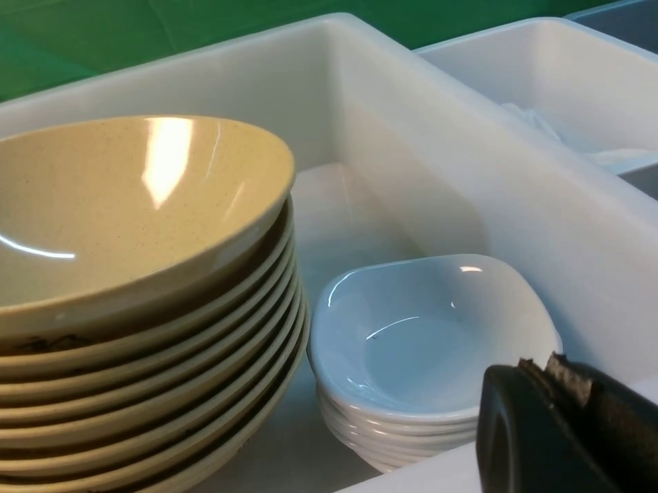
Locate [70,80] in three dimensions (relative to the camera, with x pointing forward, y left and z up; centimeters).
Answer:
(59.5, 25.0, 16.1)

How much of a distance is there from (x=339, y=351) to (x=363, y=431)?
0.05 meters

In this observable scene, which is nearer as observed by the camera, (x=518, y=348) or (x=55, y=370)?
(x=55, y=370)

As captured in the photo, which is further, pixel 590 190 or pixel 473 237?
pixel 473 237

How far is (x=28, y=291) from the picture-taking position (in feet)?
1.17

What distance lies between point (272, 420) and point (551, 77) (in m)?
0.46

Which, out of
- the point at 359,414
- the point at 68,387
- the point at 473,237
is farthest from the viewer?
the point at 473,237

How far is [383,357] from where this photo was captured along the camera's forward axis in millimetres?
347

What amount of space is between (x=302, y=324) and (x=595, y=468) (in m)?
0.25

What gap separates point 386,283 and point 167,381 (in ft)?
0.56

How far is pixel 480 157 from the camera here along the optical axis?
1.316 ft

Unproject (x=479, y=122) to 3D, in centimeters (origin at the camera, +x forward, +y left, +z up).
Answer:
(39.4, -9.4, 7.8)

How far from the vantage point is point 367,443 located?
0.31m

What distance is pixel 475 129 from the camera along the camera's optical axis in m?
0.40

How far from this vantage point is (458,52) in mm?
621

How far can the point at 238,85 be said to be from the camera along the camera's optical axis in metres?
0.60

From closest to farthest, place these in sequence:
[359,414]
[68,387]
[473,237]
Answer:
1. [68,387]
2. [359,414]
3. [473,237]

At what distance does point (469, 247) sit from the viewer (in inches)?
17.36

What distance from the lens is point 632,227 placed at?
29.3 centimetres

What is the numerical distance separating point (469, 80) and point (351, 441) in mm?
436

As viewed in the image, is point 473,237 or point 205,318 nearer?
point 205,318

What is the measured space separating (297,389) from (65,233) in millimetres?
182

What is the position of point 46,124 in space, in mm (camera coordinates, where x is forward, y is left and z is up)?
(561, 259, 113)
